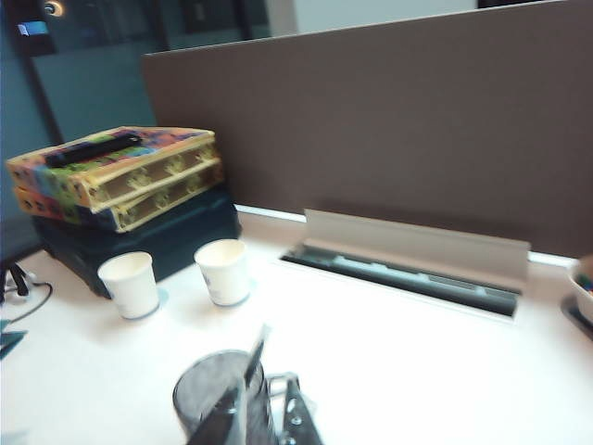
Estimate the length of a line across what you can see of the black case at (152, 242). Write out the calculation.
True size ≈ 34.9 cm
Edge pixels: (58, 259), (239, 228)
Size in the image = √((239 - 58)² + (259 - 228)²) = 184 px
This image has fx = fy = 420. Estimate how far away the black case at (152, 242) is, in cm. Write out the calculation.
Depth = focal length · true size / size in the image = 420 · 34.9 / 184 = 79.7 cm
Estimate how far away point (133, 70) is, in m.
3.221
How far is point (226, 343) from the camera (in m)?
0.548
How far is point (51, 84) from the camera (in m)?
2.794
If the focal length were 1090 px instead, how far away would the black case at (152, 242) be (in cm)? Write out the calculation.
Depth = focal length · true size / size in the image = 1090 · 34.9 / 184 = 206.7 cm
